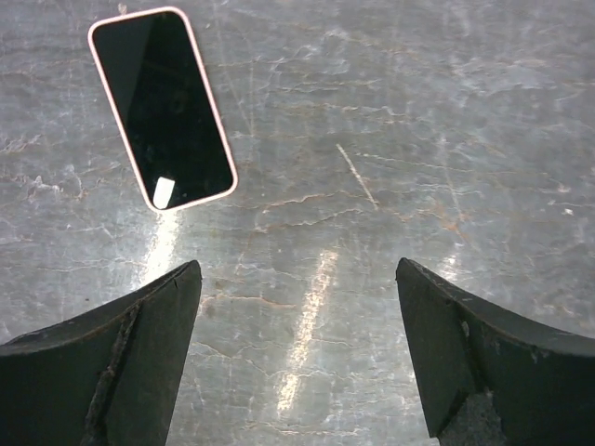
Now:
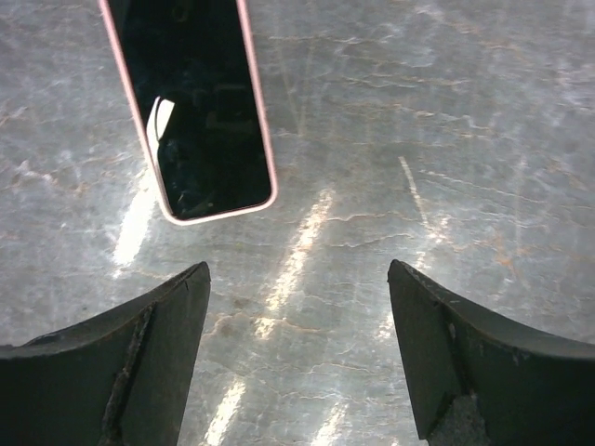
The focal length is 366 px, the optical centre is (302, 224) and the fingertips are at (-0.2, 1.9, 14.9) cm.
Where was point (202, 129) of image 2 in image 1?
[172, 135]
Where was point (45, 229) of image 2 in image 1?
[53, 231]
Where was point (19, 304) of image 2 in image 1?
[33, 299]
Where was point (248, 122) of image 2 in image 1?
[208, 126]
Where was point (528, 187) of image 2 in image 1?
[453, 159]
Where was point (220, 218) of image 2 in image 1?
[193, 206]
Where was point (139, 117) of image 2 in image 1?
[124, 131]
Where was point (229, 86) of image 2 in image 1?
[190, 101]
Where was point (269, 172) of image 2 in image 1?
[229, 164]
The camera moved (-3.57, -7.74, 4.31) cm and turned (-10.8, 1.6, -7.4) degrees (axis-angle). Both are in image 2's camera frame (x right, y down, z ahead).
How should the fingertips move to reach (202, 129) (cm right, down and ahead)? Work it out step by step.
In image 1: (172, 135)
Lens distortion: small
Corrected for the turn = (172, 135) rotated by (10.8, -1.6, 7.4) degrees = (169, 38)
Parallax in y = 38 − 129 = -91 px
Pixels from centre = 38 − 224 = -186 px
Depth = (focal length × move down − pixels from centre × move ahead) ÷ parallax = (366 × (-7.74) − (-186) × 4.31) ÷ (-91) = (-2832.84 − (-801.66)) ÷ (-91) = -2031.18 ÷ (-91) = 22.3 cm
Right of the camera = (x − centre x) × depth ÷ focal length = (202 − 302) × 22.3 ÷ 366 = -6.1 cm
Down from the camera = (y − centre y) × depth ÷ focal length = (129 − 224) × 22.3 ÷ 366 = -5.8 cm
From the fingertips = (right, down, depth) − fingertips = (-6.1, -5.8, 22.3) − (-0.2, 1.9, 14.9) = (-5.9, -7.7, 7.4) cm
Would closing now pinch that exact spot? no
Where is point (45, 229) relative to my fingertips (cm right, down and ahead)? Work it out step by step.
In image 1: (53, 231)
Lens distortion: small
Corrected for the turn = (53, 231) rotated by (10.8, -1.6, 7.4) degrees = (38, 126)
Parallax in y = 126 − 229 = -103 px
Pixels from centre = 126 − 224 = -98 px
Depth = (focal length × move down − pixels from centre × move ahead) ÷ parallax = (366 × (-7.74) − (-98) × 4.31) ÷ (-103) = (-2832.84 − (-422.38)) ÷ (-103) = -2410.46 ÷ (-103) = 23.4 cm
Right of the camera ≈ -16.7 cm
Down from the camera ≈ 0.4 cm
From the fingertips = (right, down, depth) − fingertips = (-16.7, 0.4, 23.4) − (-0.2, 1.9, 14.9) = (-16.5, -1.5, 8.5) cm
Would closing now pinch that exact spot? no
